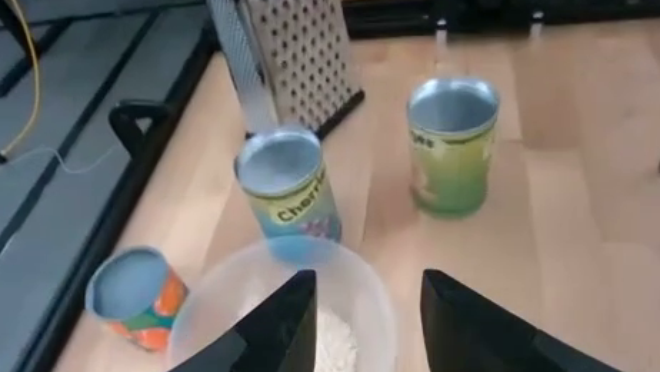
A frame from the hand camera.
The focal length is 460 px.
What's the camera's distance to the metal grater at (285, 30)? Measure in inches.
Somewhere near 16.1in.
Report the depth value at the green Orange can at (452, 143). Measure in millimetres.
That's 333mm.
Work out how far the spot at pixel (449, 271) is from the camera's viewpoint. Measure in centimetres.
Estimated at 36.5cm.
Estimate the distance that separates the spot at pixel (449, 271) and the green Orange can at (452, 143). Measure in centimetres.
Around 10.3cm.
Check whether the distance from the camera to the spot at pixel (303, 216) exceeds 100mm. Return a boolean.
true
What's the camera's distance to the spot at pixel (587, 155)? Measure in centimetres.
Its depth is about 41.7cm.
